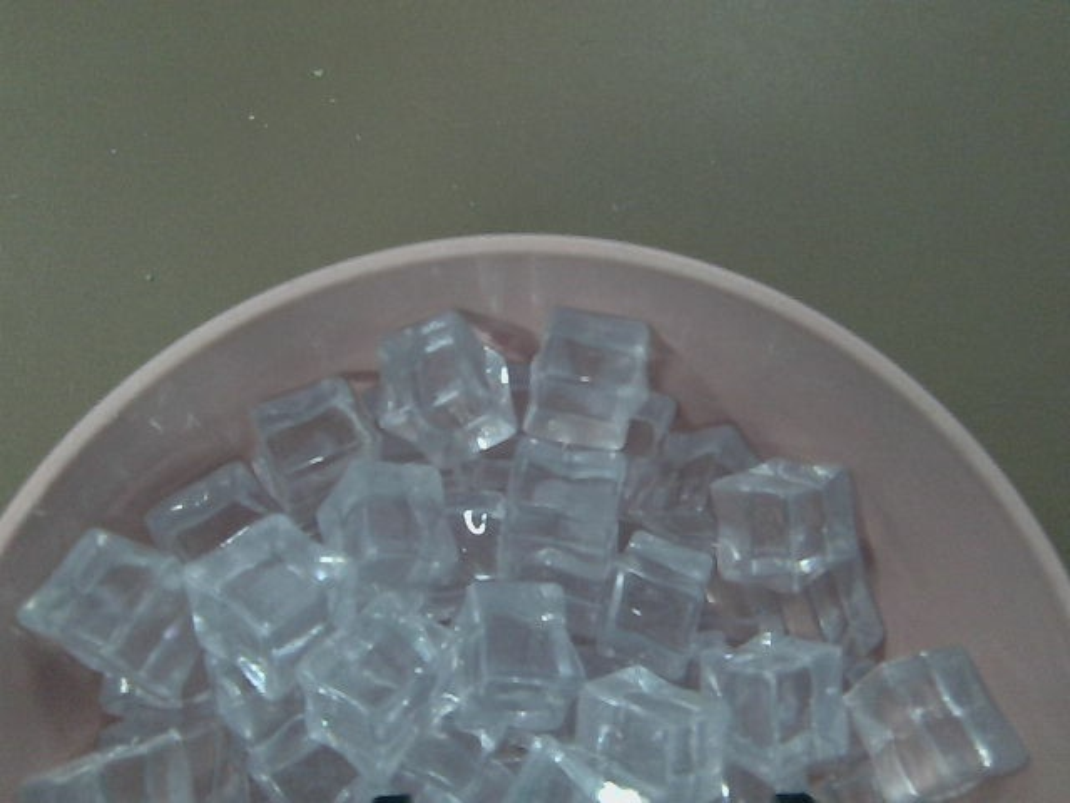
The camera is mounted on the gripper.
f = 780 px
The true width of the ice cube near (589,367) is 2.5cm.
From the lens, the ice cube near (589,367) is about 16.2cm away.
